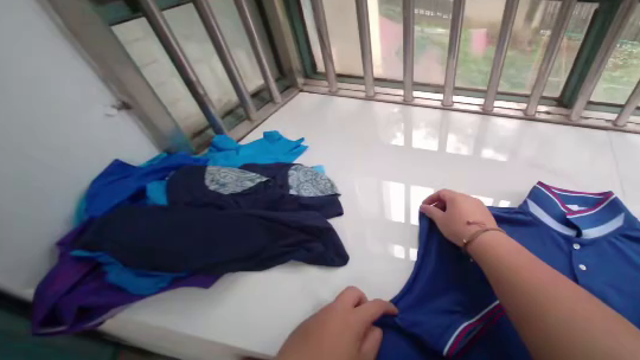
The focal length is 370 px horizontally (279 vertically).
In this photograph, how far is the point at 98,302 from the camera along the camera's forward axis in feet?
1.974

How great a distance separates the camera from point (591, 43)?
1.966 feet

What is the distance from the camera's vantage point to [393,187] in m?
1.310

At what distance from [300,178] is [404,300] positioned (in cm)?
31.4

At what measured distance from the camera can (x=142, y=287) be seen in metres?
0.596

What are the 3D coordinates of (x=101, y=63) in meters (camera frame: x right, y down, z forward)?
(-0.290, -0.215, 0.569)

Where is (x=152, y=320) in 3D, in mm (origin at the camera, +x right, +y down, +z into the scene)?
(-234, 270, 696)

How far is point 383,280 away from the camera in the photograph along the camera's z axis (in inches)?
22.25

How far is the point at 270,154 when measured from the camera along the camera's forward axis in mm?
770

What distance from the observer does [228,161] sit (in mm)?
747

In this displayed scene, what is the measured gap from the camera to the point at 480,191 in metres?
1.128

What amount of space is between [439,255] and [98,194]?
20.05 inches

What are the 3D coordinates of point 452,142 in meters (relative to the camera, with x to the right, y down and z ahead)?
(0.368, -0.133, 0.977)

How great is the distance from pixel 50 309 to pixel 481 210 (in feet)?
1.904

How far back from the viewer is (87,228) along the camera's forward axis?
0.642 metres
